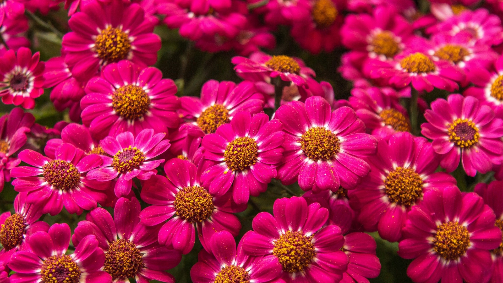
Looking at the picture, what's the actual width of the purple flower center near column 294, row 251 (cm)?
Around 1.4 centimetres.
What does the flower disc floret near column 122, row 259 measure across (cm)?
Around 1.3 centimetres.
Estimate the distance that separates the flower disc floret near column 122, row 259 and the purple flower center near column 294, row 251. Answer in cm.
Around 5.7 centimetres.
